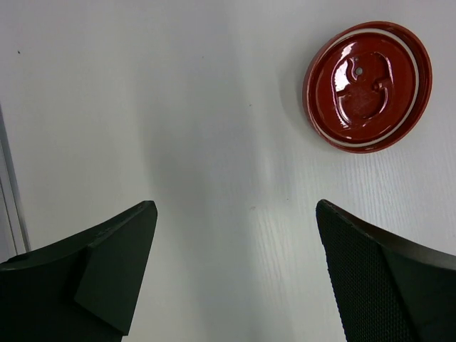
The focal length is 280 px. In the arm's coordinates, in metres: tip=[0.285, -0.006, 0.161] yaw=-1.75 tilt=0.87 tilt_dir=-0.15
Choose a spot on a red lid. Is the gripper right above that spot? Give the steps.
Red lid: at (368, 85)
Going straight down, the gripper lands at: (240, 190)
Gap right in the image ≈ 0.124 m
Gap up in the image ≈ 0.101 m
Image right, in the arm's axes = (cos(yaw), sin(yaw)) = (cos(-1.75), sin(-1.75)) = (-0.178, -0.984)
Image up, in the arm's axes = (-sin(yaw), cos(yaw)) = (0.984, -0.178)
Move = gap right · image right + gap up · image up = 0.124 · (-0.178, -0.984) + 0.101 · (0.984, -0.178) = (0.077, -0.140) m
New position = tip + move = (0.285, -0.006) + (0.077, -0.140) = (0.362, -0.146) m
Length of the move = √(0.077² + (-0.140)²) = 0.160 m
Lined up (within 0.02 m)? 0.160 ≥ 0.02, so no
